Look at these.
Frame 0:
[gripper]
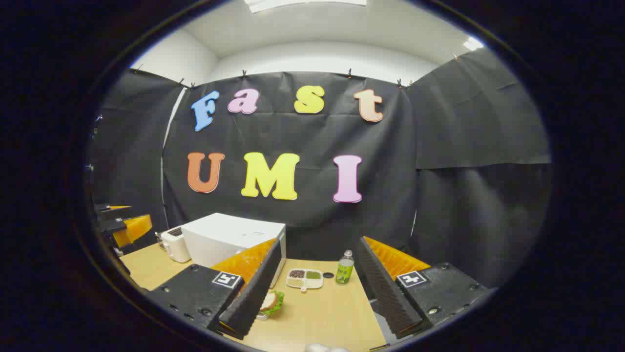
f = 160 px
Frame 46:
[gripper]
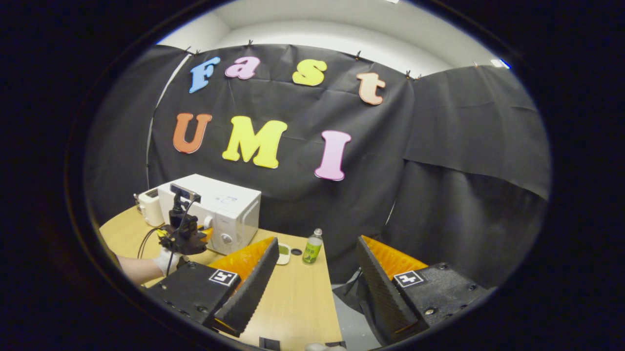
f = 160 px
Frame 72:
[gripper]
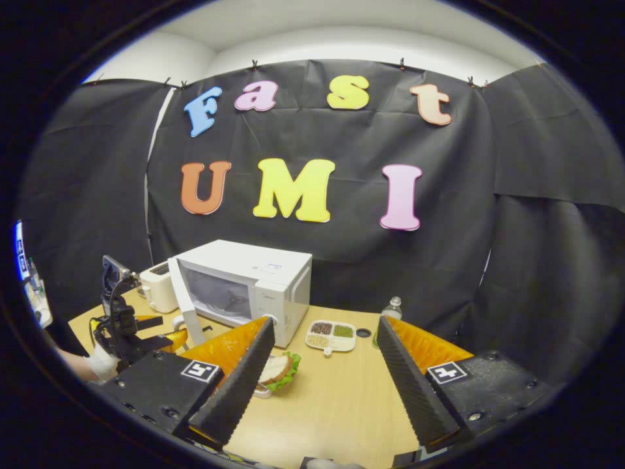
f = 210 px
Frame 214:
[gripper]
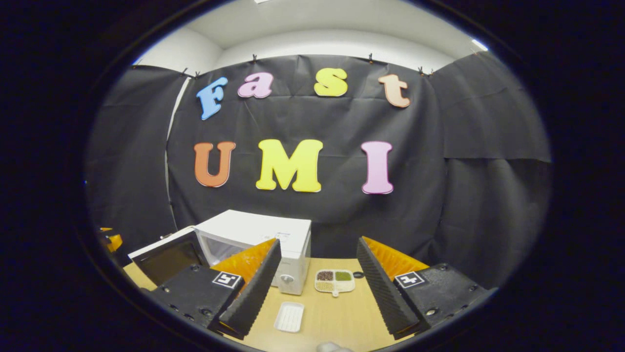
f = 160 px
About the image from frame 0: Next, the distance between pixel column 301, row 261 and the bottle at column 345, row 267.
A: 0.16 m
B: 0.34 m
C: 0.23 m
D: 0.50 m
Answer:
B: 0.34 m
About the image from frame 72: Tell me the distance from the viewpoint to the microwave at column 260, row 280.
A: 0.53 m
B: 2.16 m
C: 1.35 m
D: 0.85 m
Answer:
A: 0.53 m
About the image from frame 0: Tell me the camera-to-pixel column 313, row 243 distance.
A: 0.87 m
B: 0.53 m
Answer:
A: 0.87 m
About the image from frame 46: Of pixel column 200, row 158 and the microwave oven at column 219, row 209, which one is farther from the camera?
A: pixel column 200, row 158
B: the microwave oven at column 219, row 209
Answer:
A: pixel column 200, row 158
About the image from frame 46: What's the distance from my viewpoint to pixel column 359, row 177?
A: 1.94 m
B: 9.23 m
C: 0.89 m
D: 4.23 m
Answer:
C: 0.89 m
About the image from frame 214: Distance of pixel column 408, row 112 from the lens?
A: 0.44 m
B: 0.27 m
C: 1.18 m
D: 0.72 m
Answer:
D: 0.72 m
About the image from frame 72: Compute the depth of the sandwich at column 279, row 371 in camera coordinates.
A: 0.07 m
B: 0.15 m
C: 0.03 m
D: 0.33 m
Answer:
D: 0.33 m
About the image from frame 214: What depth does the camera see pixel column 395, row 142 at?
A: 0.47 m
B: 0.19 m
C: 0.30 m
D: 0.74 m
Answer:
D: 0.74 m
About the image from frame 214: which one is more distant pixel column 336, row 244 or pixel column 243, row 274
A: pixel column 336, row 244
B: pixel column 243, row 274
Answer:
A: pixel column 336, row 244
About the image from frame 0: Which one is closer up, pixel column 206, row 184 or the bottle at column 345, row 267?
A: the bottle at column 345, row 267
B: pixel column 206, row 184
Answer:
A: the bottle at column 345, row 267
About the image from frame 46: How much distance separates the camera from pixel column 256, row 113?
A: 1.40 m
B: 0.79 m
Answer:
B: 0.79 m
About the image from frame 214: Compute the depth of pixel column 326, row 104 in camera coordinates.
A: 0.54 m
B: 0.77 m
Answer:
B: 0.77 m
